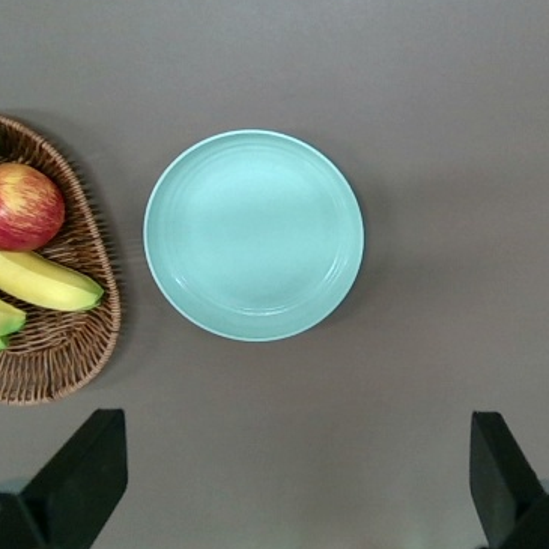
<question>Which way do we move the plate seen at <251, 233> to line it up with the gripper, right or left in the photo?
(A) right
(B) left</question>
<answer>A</answer>
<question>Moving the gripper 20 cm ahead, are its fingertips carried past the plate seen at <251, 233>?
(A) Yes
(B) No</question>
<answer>B</answer>
